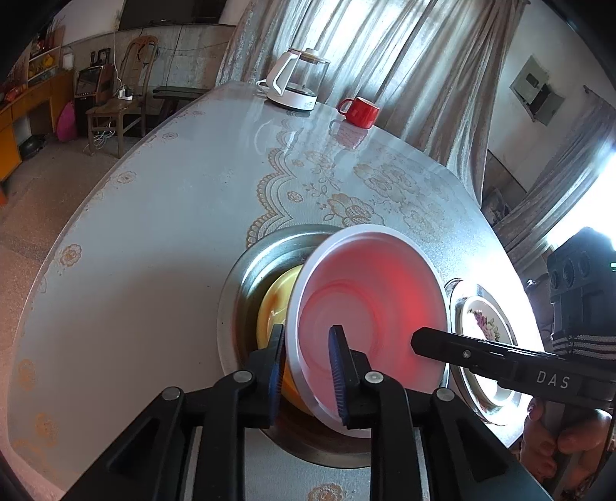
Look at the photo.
Estimate the camera's range to the spot at column 144, row 268.
=> 6.5 in
Estimate the camera's range to the yellow bowl. If it isn't there, say "missing".
=> 5.7 in
Is the spot at column 147, row 206 nearer than 20 in to the camera or not? True or false?
=> True
